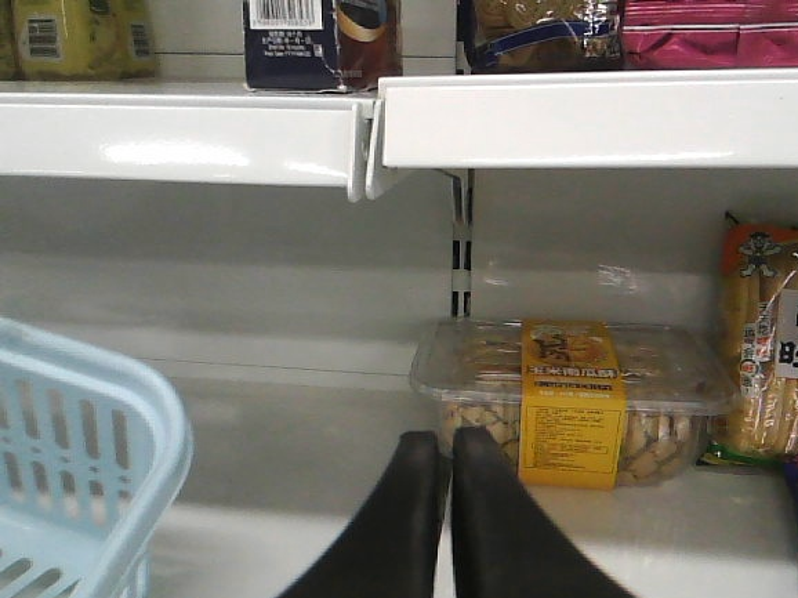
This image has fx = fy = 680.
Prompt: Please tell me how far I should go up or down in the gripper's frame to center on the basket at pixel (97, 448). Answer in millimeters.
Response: 133 down

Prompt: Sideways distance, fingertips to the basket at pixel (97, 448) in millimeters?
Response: 186 to the left

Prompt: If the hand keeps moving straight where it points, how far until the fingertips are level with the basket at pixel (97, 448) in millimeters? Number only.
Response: 223

